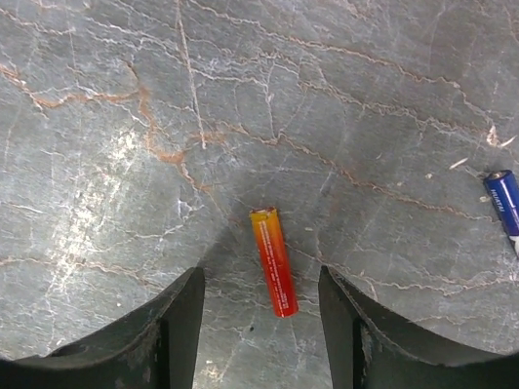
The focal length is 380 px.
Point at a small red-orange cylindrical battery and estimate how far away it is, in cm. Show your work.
Pixel: (265, 225)
Edges: (262, 209), (288, 315)
Size in the image = √((288 − 262)² + (315 − 209)²) = 109 px
Real size ≈ 4.3 cm
Distance = focal length × real size / size in the image = 380 × 4.3 / 109 = 15.0 cm
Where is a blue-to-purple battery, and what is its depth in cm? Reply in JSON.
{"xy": [508, 201], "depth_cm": 15.0}
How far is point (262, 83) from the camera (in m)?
0.14
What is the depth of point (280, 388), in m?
0.17
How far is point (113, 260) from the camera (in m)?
0.15
